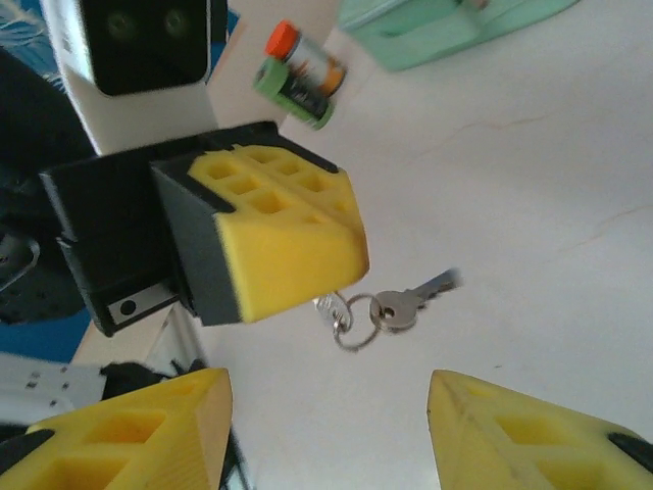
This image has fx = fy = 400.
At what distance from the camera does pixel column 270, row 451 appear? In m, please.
0.409 m
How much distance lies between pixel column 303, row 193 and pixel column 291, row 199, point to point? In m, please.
0.005 m
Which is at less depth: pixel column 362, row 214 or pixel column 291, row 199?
pixel column 291, row 199
